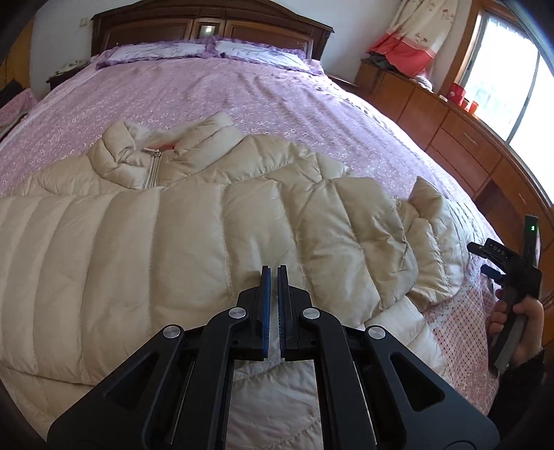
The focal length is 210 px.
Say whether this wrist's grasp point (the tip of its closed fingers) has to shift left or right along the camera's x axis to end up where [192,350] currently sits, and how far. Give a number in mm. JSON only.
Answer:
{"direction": "left", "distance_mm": 29}

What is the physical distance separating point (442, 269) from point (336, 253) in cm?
13.0

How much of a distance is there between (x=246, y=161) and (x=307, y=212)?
0.085 meters

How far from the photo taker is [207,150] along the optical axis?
0.200 m

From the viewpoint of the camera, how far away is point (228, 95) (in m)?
0.432

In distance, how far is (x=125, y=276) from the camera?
10.1 centimetres

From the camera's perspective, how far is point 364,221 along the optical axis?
0.159 m

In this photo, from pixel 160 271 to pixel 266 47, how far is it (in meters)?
1.733

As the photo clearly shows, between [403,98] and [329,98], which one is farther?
[403,98]

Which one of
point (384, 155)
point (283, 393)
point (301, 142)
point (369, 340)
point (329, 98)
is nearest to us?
point (369, 340)

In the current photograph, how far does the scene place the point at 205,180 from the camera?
17.6cm

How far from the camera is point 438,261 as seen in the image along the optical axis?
0.161m

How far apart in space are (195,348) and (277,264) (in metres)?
0.076

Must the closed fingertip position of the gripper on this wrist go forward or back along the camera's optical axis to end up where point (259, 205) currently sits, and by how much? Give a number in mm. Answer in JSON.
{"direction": "forward", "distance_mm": 27}

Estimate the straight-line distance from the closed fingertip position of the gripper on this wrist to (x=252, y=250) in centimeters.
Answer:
2.2

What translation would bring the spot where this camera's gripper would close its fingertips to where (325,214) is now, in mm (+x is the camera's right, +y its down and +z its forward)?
(39, -41, 25)

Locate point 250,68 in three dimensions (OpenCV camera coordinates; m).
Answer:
(-0.115, -0.753, 0.826)

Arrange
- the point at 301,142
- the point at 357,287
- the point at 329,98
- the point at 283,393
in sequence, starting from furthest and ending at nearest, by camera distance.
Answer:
the point at 329,98
the point at 301,142
the point at 357,287
the point at 283,393

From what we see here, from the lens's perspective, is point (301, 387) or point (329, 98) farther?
point (329, 98)

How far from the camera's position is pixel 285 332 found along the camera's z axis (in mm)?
71

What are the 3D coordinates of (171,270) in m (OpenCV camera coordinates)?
(-0.060, 0.028, 0.111)

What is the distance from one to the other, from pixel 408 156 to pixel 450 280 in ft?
1.474

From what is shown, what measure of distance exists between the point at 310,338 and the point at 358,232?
0.108 m

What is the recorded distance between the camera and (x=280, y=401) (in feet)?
0.285

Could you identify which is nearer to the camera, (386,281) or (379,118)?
(386,281)

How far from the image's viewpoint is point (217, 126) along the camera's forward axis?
0.217 meters

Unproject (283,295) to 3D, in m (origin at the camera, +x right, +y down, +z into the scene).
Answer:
(0.004, 0.033, 0.093)
